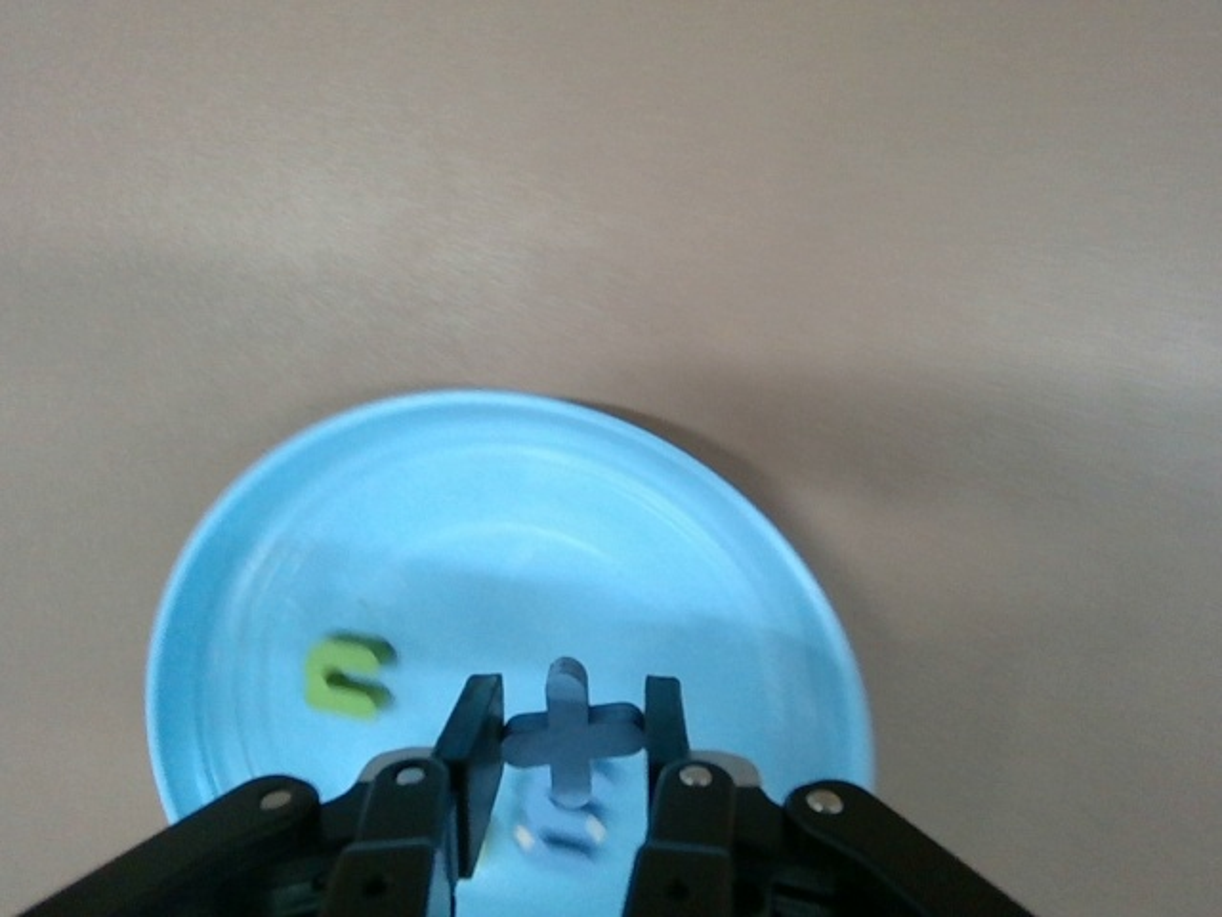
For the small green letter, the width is 21 mm.
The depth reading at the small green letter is 221 mm.
